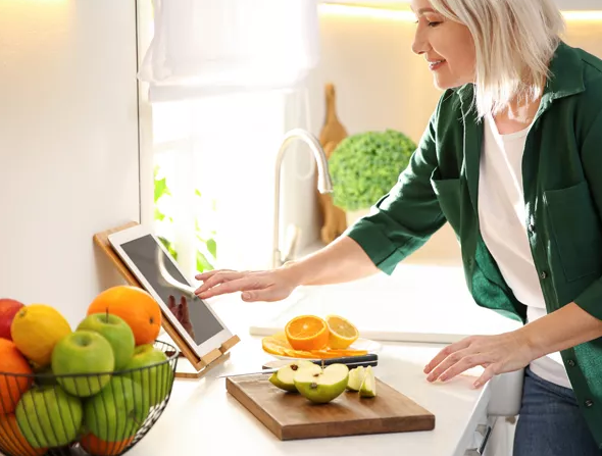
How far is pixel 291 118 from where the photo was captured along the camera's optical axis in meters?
2.76

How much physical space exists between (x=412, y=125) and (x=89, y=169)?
2158mm

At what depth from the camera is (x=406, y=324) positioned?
6.98 feet

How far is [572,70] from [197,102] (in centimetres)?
110

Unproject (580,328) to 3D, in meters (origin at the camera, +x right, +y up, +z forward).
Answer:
(0.40, -0.15, 1.46)

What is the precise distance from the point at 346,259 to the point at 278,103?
0.93m

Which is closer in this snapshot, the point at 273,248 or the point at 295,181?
the point at 273,248

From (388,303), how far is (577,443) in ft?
2.54

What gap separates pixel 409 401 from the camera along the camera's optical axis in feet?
4.71

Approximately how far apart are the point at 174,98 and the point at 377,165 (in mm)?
1051

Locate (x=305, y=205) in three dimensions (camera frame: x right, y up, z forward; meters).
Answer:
(0.01, 0.07, 2.98)

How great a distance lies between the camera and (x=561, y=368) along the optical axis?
1.71 m

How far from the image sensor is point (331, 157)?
9.65ft

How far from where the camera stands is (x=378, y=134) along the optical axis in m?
2.90

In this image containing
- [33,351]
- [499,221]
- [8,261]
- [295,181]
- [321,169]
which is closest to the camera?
[33,351]

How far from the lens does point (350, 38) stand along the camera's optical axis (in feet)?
10.5

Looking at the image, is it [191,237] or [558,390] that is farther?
[191,237]

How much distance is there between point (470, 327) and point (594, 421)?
1.71 feet

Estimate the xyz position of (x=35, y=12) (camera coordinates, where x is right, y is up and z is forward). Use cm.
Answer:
(-39, 31, 148)

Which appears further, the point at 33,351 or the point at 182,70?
the point at 182,70

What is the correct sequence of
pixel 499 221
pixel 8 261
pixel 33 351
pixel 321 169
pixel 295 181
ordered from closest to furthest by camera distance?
pixel 33 351 → pixel 8 261 → pixel 499 221 → pixel 321 169 → pixel 295 181

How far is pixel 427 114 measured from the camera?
372 cm

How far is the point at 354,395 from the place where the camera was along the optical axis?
4.82ft
